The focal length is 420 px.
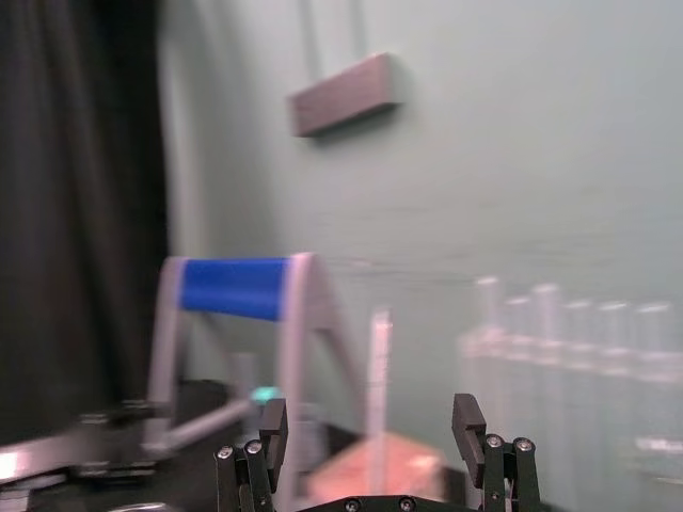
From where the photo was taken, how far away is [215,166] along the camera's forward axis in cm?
122.5

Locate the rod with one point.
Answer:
(376,389)

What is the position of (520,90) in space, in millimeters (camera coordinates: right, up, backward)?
(255, 253, -610)

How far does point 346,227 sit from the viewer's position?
902 mm

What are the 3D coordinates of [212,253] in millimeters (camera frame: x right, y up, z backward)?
(-418, 30, -1321)

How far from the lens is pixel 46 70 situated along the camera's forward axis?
929 mm

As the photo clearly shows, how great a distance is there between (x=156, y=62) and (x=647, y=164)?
4.062 ft

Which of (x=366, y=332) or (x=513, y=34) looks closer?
(x=513, y=34)

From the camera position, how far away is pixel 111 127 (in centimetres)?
94.0

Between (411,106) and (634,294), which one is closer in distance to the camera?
(634,294)

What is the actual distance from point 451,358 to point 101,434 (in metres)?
0.561

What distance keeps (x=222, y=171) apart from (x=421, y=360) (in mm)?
776

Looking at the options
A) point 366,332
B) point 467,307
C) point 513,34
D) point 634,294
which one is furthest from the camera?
point 366,332

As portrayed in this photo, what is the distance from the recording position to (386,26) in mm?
746

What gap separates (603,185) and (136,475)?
64.5 centimetres

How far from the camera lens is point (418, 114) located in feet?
2.408

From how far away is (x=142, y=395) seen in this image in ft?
3.141

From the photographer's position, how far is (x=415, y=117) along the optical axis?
739 mm
